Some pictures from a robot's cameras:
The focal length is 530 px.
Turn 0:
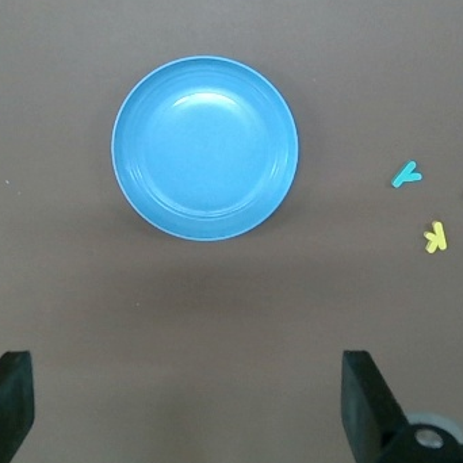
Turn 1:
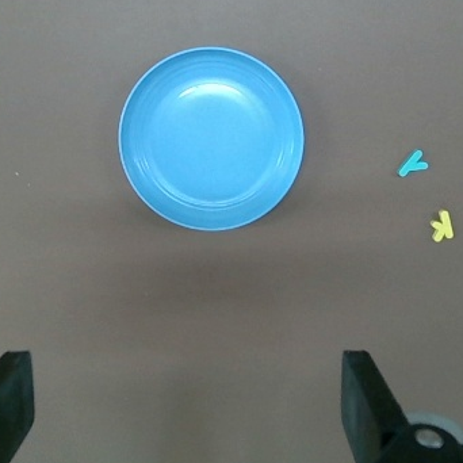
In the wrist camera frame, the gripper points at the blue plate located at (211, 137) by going up.
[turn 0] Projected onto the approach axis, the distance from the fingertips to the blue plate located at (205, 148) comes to 41.6 centimetres.
